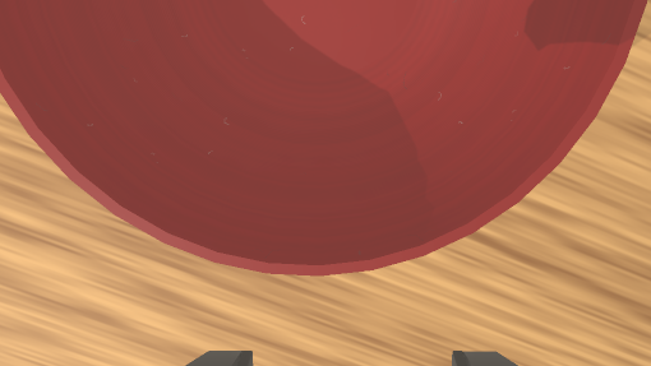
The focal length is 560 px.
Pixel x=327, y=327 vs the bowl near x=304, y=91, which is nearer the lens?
bowl near x=304, y=91
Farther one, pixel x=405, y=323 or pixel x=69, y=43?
pixel x=405, y=323
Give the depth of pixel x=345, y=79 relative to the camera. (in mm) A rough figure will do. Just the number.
180
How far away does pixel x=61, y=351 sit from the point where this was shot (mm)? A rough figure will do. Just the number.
215
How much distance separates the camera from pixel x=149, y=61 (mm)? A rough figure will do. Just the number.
169
